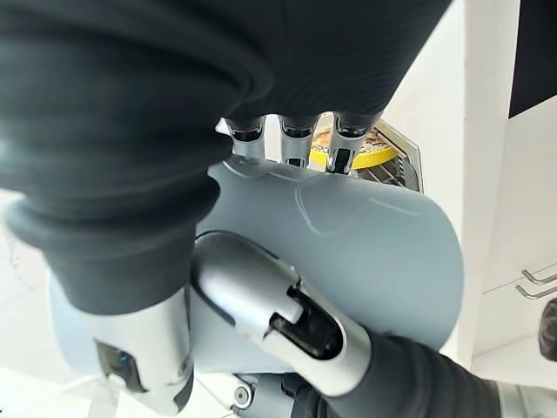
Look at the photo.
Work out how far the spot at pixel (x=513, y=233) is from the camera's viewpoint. About 18.6 inches
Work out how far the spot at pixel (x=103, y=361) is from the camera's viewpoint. About 3.1 inches
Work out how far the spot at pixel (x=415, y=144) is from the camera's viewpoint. About 12.3 inches
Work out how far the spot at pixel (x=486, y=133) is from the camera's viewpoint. About 10.7 inches
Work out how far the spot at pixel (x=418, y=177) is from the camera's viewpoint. About 13.5 inches
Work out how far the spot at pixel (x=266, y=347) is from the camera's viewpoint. About 3.1 inches
